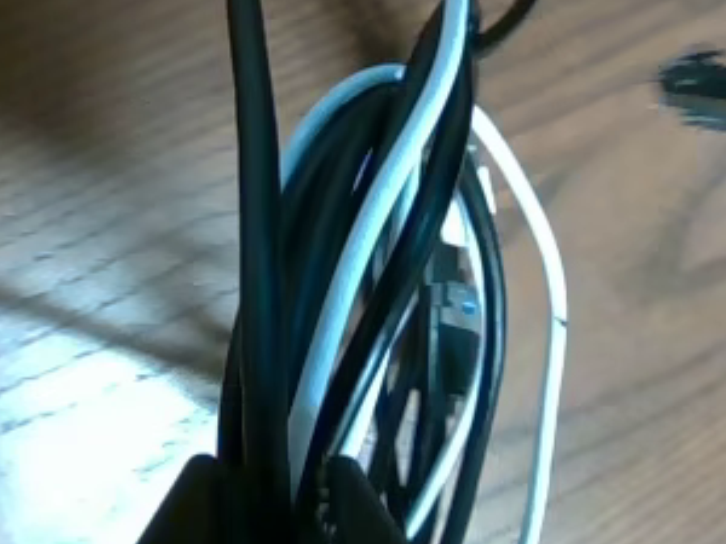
How far away from the viewer does the surface at column 141, row 168 sit? Report lengths in centimeters. Reply in plain English.
I'd estimate 17.4 cm.

Who's farther from the camera here, the surface at column 490, row 496 or the surface at column 18, row 383? Reply in plain English.
The surface at column 490, row 496 is the farther one.

Can you tell me which is farther away, the surface at column 630, row 537 or the surface at column 119, row 112? Reply in plain English.
The surface at column 630, row 537, by depth.

What's the distance to the surface at column 66, row 177 from the camera position? Report lengths in centimeters. Reply in plain English.
The surface at column 66, row 177 sits about 16.8 cm away.

Depth estimate for the surface at column 325, row 465, please. Report lengths in centimeters. Reply in plain English.
9.0 cm.

How much distance lies between the surface at column 119, row 112 and the surface at column 141, row 168, point to point? Report lengths in centimeters. Reply in plain English.
Looks like 1.3 cm.

